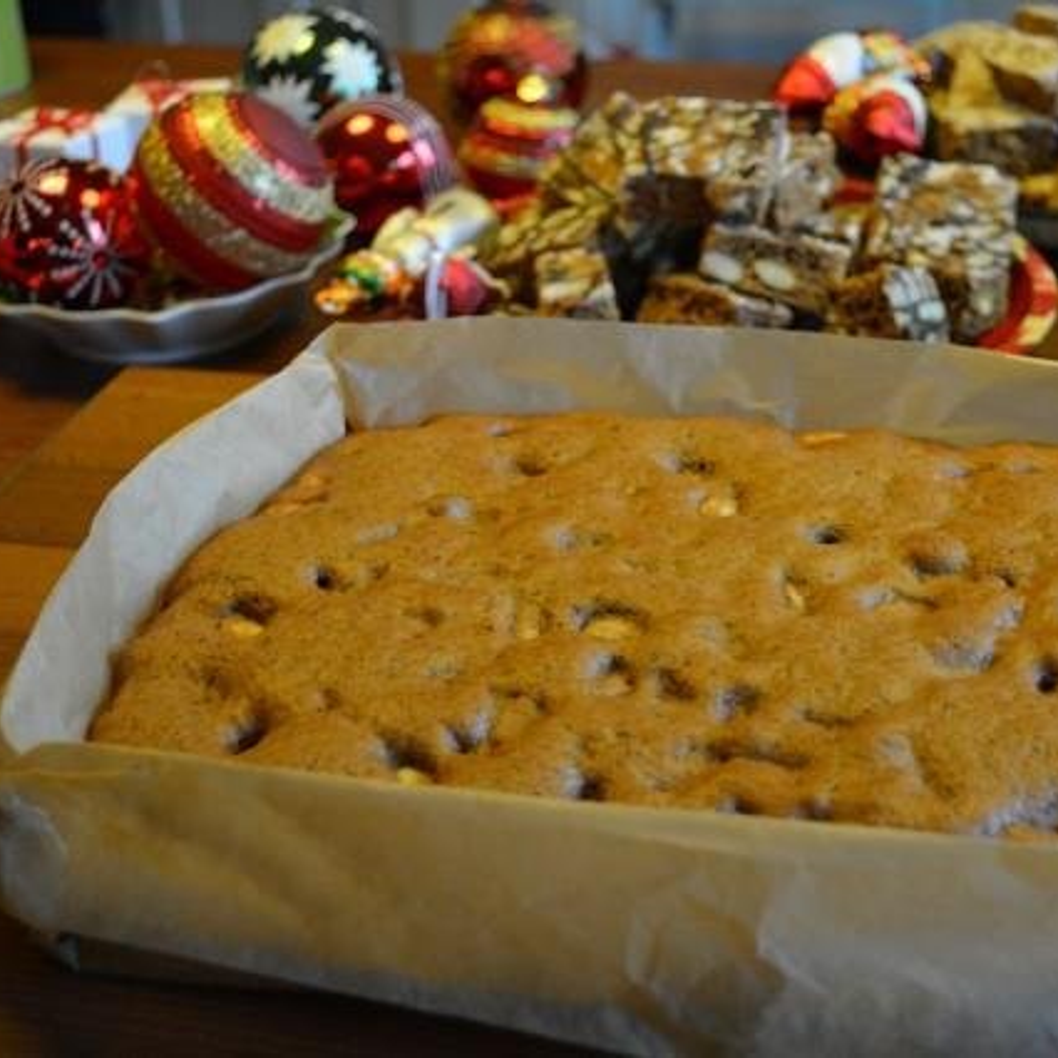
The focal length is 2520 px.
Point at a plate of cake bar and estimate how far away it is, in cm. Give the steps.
Position in the image: (768, 234)
Endpoints: (510, 219), (1046, 264)
Apparent size = √((1046 − 510)² + (264 − 219)²) = 538 px
Actual size ≈ 22.0 cm
Depth = focal length × actual size ÷ apparent size = 2520 × 22.0 ÷ 538 = 103.0 cm
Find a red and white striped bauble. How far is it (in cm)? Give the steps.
Position in the image: (232, 189)
Endpoints: (150, 125), (311, 254)
Apparent size = √((311 − 150)² + (254 − 125)²) = 206 px
Actual size ≈ 8.3 cm
Depth = focal length × actual size ÷ apparent size = 2520 × 8.3 ÷ 206 = 101.5 cm
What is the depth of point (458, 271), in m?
1.020
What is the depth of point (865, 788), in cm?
70.6
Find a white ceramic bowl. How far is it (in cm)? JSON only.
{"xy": [165, 324], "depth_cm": 98.6}
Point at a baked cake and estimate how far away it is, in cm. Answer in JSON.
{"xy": [748, 634], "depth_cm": 75.8}
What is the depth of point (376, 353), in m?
0.869
